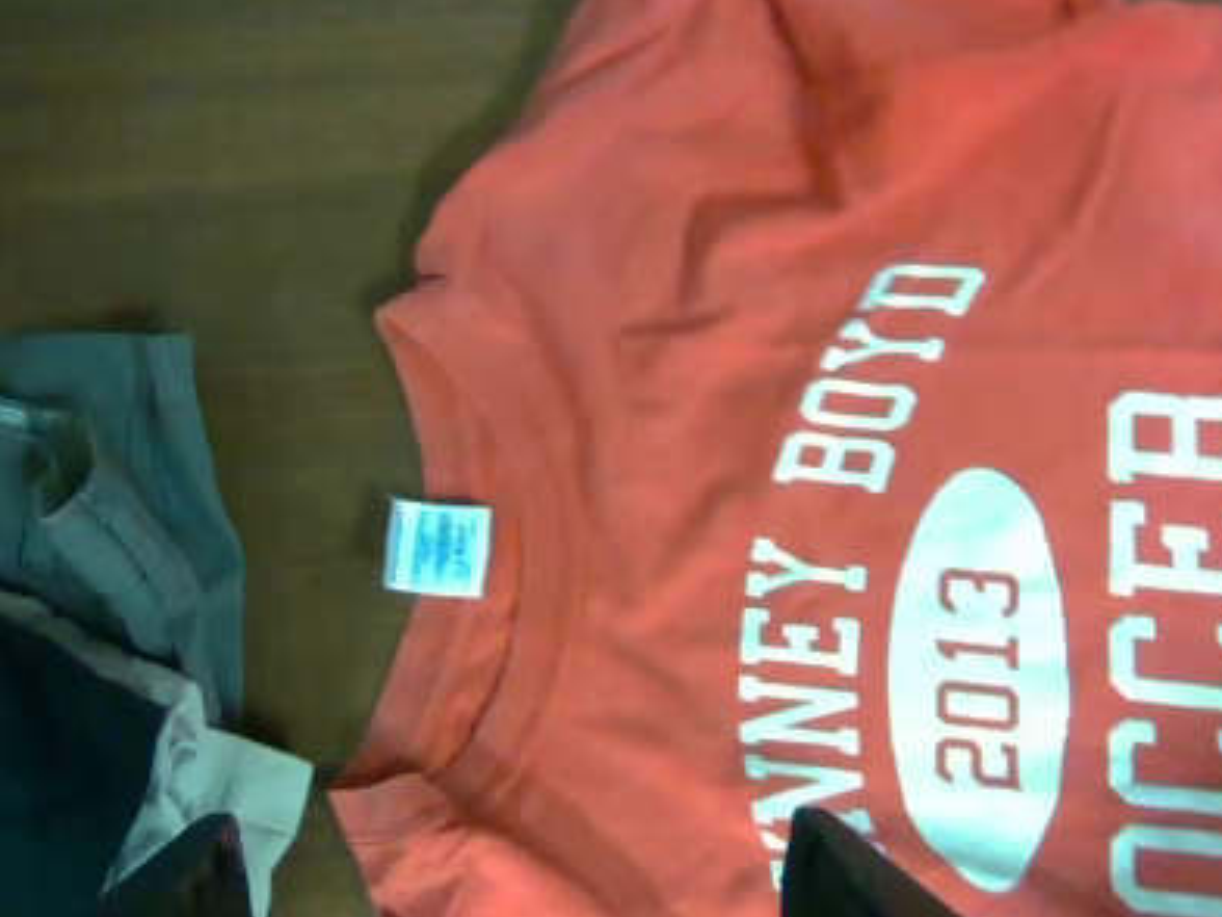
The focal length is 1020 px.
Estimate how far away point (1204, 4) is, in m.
0.38
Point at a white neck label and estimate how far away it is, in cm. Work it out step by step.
Position in the image: (431, 544)
Opposite edges: (384, 543), (486, 554)
Size in pixels = sqrt((486 - 384)^2 + (554 - 543)^2) = 103 px
True size ≈ 3.9 cm
Distance from the camera = focal length * true size / size in pixels = 1020 * 3.9 / 103 = 38.6 cm
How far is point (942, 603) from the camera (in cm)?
36.2
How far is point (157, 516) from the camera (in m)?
0.37
